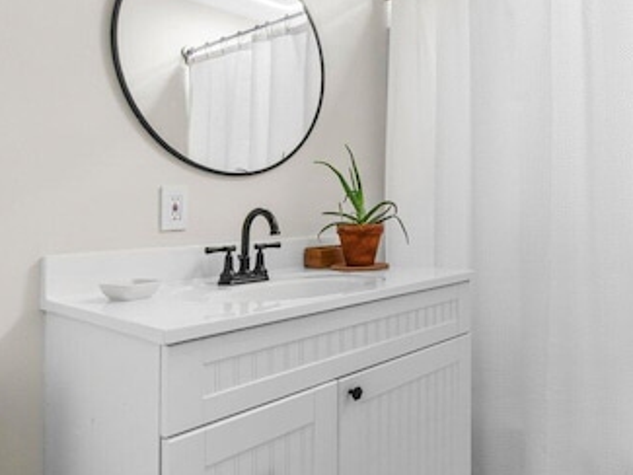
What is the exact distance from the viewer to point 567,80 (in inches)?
63.7

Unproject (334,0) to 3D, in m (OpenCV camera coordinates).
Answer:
(0.07, -0.87, 1.95)

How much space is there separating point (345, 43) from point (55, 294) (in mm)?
1273

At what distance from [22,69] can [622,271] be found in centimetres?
165

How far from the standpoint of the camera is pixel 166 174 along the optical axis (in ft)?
5.16

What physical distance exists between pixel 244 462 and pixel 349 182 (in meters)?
1.13

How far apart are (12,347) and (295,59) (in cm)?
114

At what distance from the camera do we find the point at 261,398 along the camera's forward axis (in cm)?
115

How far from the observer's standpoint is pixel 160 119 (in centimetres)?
154

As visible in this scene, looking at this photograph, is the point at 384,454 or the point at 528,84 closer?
the point at 384,454

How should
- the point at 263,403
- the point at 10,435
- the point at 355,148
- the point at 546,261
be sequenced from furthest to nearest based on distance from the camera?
the point at 355,148, the point at 546,261, the point at 10,435, the point at 263,403

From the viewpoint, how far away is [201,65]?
1.61m

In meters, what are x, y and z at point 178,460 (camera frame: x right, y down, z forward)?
(-0.23, 0.38, 1.04)

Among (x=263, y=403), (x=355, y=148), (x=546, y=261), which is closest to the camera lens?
(x=263, y=403)

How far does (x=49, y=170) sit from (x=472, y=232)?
1299 millimetres

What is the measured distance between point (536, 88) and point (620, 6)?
1.13 ft

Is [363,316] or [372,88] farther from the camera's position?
[372,88]

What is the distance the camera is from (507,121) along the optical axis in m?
1.80

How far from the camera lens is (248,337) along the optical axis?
1.12 metres

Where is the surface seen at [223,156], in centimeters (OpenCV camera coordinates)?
(-27, -25, 168)

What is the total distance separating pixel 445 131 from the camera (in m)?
1.98

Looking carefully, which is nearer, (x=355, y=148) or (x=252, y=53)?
(x=252, y=53)

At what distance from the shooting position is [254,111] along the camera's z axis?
1.74 m
